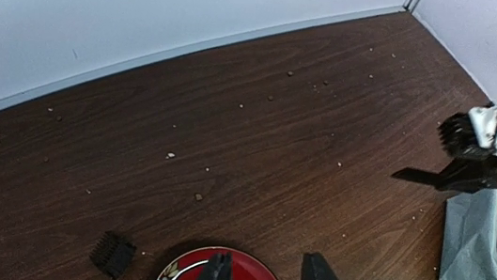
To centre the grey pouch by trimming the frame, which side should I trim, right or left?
left
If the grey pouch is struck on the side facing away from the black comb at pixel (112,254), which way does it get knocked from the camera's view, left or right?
left
